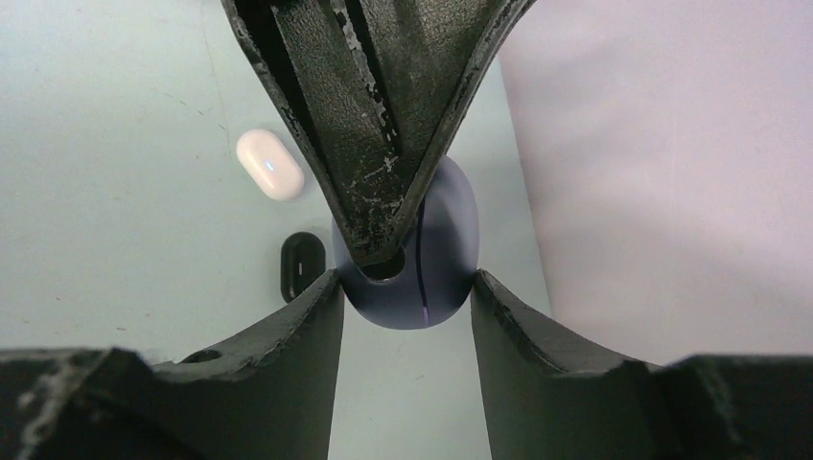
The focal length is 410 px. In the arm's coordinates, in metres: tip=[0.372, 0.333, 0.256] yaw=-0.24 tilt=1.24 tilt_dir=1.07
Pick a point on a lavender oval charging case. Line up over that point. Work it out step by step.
Lavender oval charging case: at (407, 292)
Going straight down, the gripper lands at: (408, 279)
Gap right in the picture ~ -0.012 m
Gap up in the picture ~ -0.007 m
Picture right, in the arm's axes = (cos(yaw), sin(yaw)) = (cos(-0.24), sin(-0.24)) = (0.971, -0.238)
Picture up, in the arm's axes = (-sin(yaw), cos(yaw)) = (0.238, 0.971)
Move = gap right * picture right + gap up * picture up = -0.012 * (0.971, -0.238) + (-0.007) * (0.238, 0.971) = (-0.013, -0.004) m
Goal = tip + move = (0.372, 0.333) + (-0.013, -0.004) = (0.359, 0.329) m
Distance to move = sqrt((-0.013)**2 + (-0.004)**2) = 0.014 m
Lined up already (within 0.02 m)? 0.014 < 0.02, so yes
